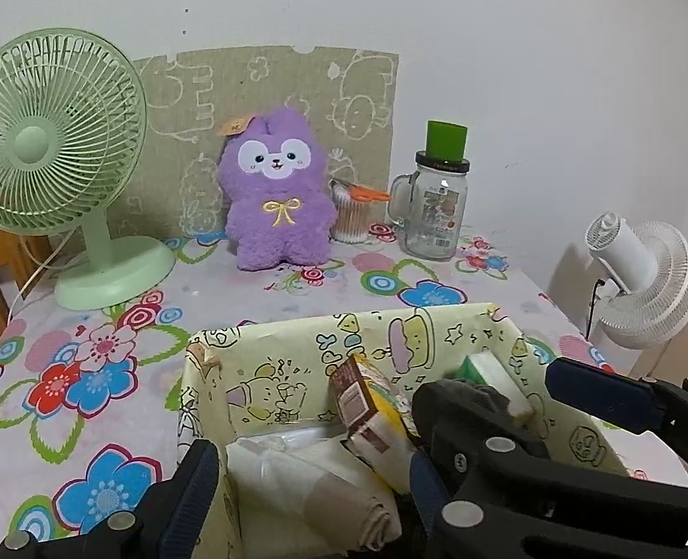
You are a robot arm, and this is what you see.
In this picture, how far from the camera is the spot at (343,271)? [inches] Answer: about 18.5 inches
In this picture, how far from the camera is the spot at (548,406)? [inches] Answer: about 7.1 inches
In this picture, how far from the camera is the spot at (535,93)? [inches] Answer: about 22.4 inches
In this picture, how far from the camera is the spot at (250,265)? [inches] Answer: about 17.8 inches
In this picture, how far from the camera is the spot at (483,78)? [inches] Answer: about 21.3 inches
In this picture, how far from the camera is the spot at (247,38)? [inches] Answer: about 17.4 inches
